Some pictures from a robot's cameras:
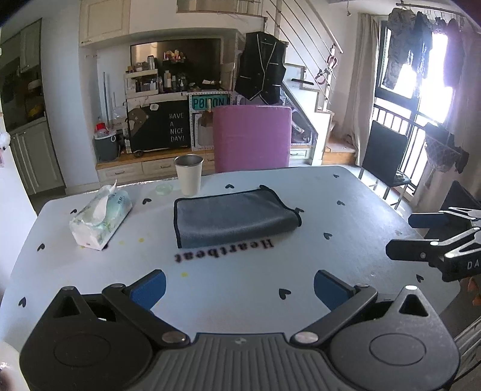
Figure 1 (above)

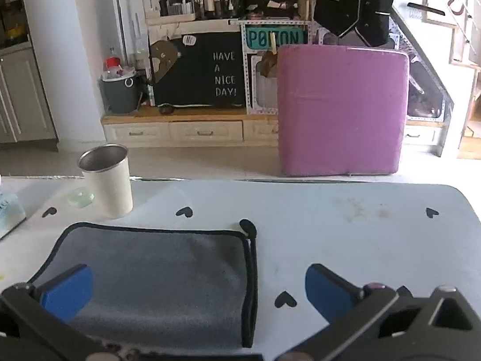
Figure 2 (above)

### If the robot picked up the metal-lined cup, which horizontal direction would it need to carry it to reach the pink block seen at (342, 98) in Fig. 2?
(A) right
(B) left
(A)

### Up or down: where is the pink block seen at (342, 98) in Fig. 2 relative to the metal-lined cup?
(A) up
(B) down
(A)

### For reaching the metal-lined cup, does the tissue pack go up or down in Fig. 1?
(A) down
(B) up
(B)

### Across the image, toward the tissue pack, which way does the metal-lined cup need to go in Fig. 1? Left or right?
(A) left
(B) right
(A)

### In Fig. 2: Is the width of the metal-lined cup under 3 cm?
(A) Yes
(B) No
(B)

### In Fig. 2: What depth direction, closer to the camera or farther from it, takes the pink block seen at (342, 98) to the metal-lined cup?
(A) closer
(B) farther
(A)

